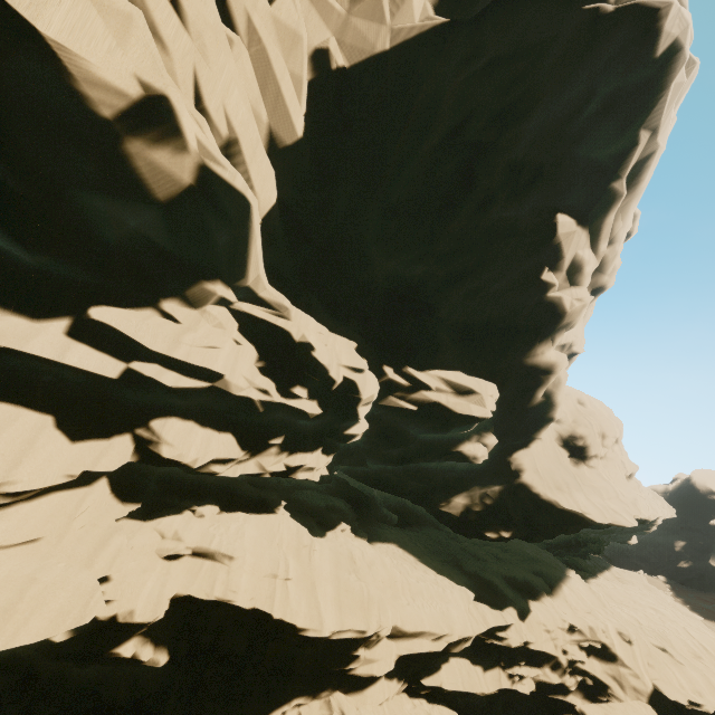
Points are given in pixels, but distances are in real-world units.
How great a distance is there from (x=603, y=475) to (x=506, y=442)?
7.27 meters

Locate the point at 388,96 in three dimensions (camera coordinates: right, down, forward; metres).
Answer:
(1.33, -11.33, 15.52)

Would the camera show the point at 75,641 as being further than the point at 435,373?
No

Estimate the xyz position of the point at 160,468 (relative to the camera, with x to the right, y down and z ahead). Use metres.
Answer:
(-7.36, 4.15, 13.34)

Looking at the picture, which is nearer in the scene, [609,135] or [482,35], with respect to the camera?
[482,35]

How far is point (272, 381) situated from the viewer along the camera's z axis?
12461 mm

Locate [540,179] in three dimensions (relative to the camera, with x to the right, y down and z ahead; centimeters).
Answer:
(940, -917, 1841)

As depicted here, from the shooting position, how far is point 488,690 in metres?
16.5

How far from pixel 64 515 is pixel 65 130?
327 inches

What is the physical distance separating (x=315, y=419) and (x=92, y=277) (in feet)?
29.2

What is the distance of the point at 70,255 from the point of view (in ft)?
25.6

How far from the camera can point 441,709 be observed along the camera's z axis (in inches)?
599

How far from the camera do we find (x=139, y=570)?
10055mm

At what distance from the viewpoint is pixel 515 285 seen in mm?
20484

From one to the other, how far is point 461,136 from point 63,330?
58.8 ft

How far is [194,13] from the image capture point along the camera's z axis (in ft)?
23.7

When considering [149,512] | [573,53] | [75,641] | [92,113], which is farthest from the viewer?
[573,53]

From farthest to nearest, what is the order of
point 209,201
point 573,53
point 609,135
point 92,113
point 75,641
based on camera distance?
point 609,135 > point 573,53 > point 75,641 > point 209,201 > point 92,113

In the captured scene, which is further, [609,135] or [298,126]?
[609,135]

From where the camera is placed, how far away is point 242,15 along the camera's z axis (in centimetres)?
974

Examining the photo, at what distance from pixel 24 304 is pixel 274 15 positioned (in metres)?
10.4

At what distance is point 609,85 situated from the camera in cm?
1673

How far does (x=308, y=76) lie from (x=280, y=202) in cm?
455
